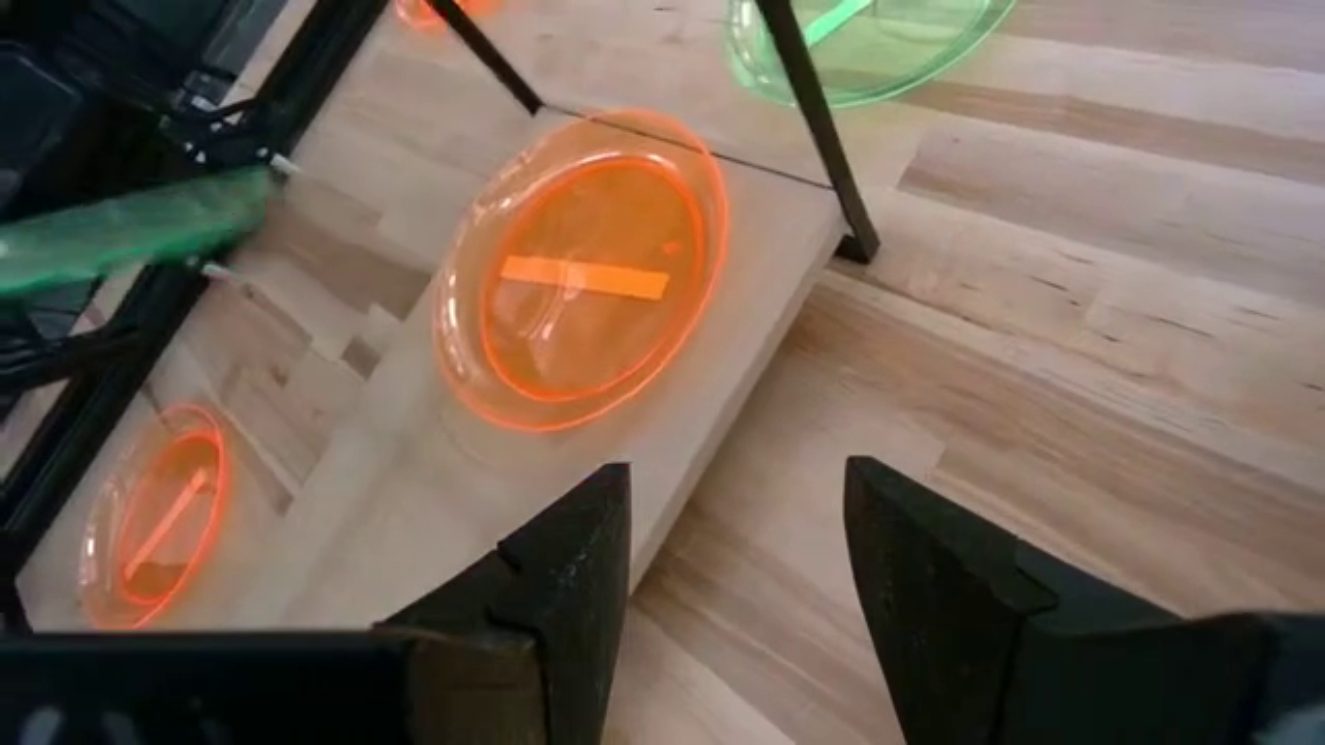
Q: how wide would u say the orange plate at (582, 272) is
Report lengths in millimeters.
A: 162
